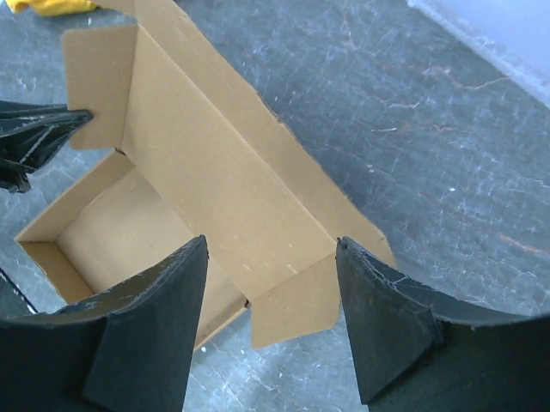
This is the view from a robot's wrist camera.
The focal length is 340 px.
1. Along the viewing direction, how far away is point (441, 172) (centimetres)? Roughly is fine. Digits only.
44
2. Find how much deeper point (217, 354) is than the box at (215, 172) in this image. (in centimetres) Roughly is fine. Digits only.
15
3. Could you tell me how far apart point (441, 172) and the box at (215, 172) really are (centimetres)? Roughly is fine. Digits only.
30
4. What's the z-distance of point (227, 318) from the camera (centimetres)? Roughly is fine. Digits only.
44
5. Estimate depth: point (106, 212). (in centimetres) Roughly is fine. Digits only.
48
